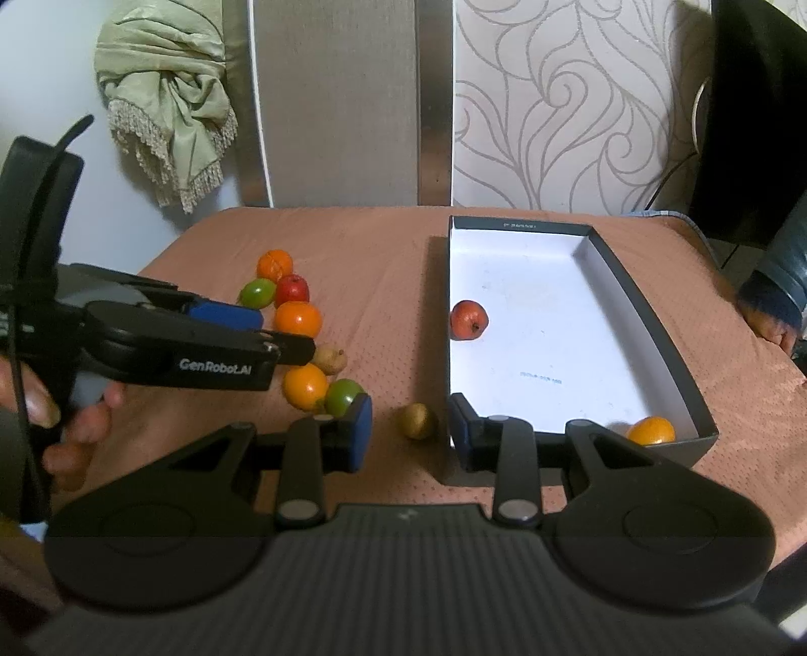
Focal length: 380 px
Q: Is there more horizontal room between the green fringed cloth at pixel (167, 101) and the left edge of the photo than between it and the right edge? Return JSON.
A: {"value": "no"}
Q: In the camera image, which way does the gripper travel when it goes straight from the small orange fruit at pixel (651, 430) over to the brown longan: left or right? Return JSON.
A: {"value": "left"}
Q: If a portrait-mode effect kept the foreground crisp and blurred the background, which of the small red fruit at pixel (469, 319) or the small orange fruit at pixel (651, 430) would end up blurrier? Return JSON.
A: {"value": "the small red fruit"}
Q: With pixel columns counted from the left edge, is the green fringed cloth at pixel (167, 101)'s column minus the centre column positive or negative? Return JSON.
A: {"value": "negative"}
Q: If the arm on the image's left takes whichever of the two is further left, which does it take, the brown longan or the small orange fruit at pixel (651, 430)? Return JSON.
A: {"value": "the brown longan"}
